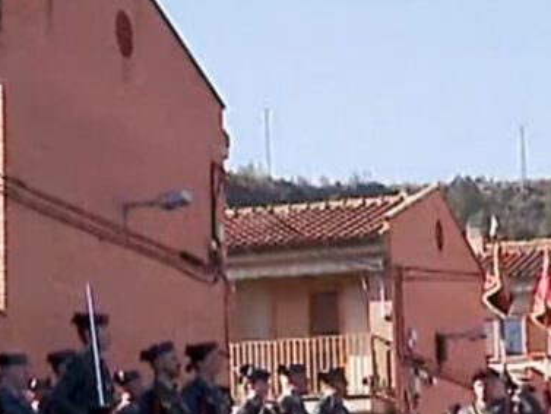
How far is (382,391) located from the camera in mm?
41465

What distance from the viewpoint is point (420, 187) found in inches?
1861

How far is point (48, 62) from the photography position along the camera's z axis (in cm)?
2742

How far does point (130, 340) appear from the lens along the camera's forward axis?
29.5 m

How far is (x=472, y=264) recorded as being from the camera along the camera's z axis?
49514mm

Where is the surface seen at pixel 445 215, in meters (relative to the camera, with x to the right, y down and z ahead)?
(3.60, 0.19, 47.56)

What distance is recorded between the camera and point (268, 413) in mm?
17895

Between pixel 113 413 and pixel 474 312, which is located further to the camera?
pixel 474 312

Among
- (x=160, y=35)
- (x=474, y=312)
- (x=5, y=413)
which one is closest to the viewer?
(x=5, y=413)

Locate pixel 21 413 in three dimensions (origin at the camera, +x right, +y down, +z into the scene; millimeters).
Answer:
(-1738, 1414, 14981)

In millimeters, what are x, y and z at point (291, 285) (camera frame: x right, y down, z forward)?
(317, 1575, 44112)

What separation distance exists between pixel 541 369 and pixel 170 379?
119ft

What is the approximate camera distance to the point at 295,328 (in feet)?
145

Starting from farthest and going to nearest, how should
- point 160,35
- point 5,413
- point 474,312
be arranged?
1. point 474,312
2. point 160,35
3. point 5,413

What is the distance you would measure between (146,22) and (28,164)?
5758mm

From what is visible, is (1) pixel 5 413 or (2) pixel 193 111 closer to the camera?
(1) pixel 5 413

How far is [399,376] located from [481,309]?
8.54 meters

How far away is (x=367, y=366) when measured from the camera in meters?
41.8

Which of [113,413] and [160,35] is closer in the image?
[113,413]

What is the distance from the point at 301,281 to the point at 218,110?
9.91m

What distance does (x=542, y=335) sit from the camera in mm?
60327

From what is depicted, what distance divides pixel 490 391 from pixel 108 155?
10.3 m

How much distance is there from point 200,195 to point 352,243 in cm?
987
